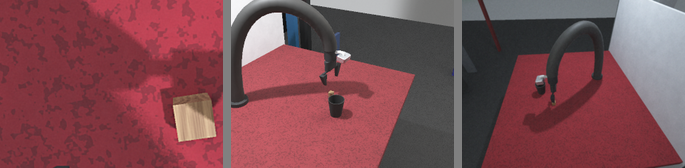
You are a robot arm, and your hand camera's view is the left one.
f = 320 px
- Depth reading at the spot at (38, 108)?
- 0.222 meters
- Estimate how far the block at (194, 117) lies from the spot at (112, 129) in the physical scene.
- 0.059 meters
- Could you estimate how far the spot at (210, 141) is from the camera?
- 0.204 meters
